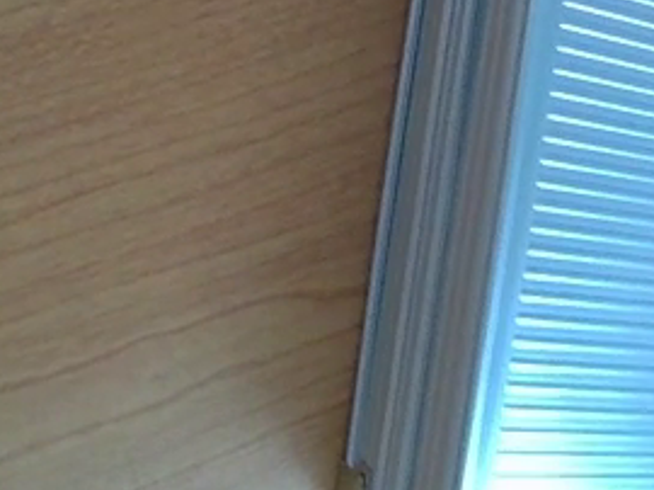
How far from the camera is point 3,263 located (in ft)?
0.738

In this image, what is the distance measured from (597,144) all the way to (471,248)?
3.6cm

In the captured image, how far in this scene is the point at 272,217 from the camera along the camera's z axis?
0.805 feet

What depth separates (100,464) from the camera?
239 millimetres

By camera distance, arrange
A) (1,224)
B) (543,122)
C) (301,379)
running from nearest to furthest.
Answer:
(543,122)
(1,224)
(301,379)

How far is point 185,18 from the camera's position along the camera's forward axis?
231 mm

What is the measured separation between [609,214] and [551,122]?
0.084 ft

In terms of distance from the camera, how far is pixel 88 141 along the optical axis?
0.747ft

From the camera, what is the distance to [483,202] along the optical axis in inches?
8.19

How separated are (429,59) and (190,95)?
0.060 m

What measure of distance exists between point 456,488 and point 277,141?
0.096 m

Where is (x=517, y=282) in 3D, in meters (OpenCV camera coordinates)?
(0.041, 0.008, 0.203)

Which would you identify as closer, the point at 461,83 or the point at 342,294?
the point at 461,83

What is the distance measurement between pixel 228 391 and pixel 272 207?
0.048 m

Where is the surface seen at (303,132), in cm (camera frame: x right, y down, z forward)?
(-0.6, -2.9, 24.5)

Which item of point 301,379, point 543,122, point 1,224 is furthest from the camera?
point 301,379

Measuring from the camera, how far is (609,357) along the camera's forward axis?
21.2cm

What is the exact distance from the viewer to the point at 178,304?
0.240m

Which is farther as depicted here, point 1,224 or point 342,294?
point 342,294

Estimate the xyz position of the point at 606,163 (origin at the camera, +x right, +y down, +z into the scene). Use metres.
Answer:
(0.062, -0.018, 0.206)

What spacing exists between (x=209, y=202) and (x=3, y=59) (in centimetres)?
5.9

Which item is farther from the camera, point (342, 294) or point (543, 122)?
point (342, 294)

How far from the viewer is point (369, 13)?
24.8 cm
